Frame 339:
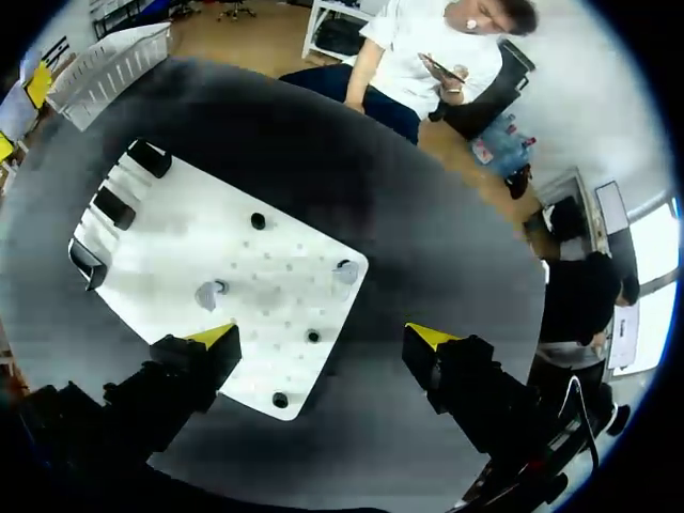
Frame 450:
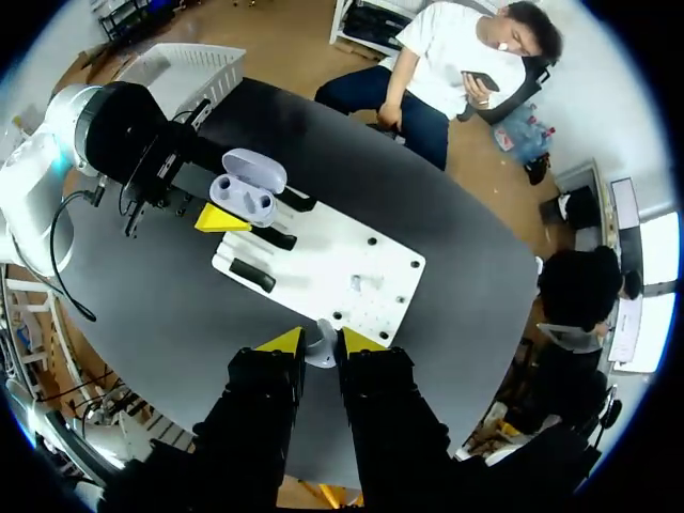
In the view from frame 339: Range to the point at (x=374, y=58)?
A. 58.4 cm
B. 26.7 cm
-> A
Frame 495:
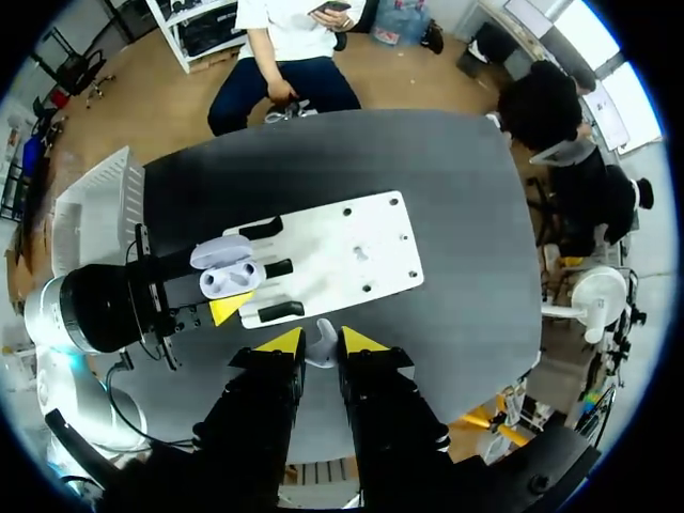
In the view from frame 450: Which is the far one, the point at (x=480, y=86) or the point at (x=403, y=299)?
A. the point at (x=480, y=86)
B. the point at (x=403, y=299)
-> A
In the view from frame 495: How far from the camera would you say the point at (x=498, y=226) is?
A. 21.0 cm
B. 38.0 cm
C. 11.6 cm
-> B
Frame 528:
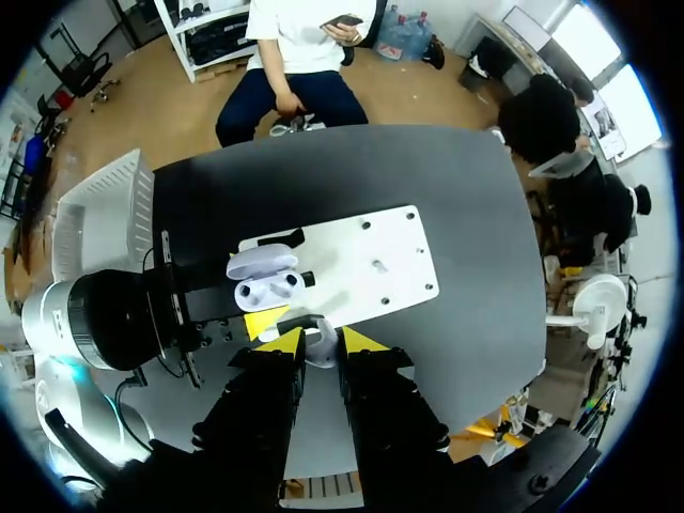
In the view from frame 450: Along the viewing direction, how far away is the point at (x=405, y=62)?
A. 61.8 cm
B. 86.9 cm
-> A
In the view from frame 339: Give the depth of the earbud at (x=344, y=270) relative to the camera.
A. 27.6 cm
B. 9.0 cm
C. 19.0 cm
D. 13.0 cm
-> C
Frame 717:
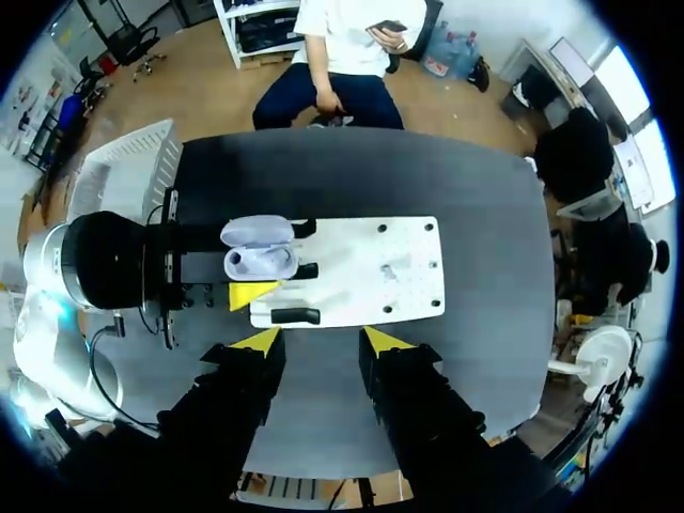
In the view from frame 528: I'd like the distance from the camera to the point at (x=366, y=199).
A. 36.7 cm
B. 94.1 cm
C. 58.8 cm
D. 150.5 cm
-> A
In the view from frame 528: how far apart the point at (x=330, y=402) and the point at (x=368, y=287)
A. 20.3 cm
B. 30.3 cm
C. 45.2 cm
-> A
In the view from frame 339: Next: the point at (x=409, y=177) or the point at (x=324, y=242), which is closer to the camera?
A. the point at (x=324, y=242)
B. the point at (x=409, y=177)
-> A
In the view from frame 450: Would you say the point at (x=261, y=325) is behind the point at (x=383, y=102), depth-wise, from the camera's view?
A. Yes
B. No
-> B
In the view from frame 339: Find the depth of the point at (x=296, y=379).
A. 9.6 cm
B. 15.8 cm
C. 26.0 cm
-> B
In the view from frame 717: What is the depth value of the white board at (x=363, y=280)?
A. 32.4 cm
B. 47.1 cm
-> A
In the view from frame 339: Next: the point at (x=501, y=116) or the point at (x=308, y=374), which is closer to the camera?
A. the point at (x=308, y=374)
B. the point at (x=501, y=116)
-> A
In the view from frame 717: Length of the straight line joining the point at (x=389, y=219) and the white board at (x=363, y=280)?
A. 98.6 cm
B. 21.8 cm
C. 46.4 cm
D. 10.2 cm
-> D
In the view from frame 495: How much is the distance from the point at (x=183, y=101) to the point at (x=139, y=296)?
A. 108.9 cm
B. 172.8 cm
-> B
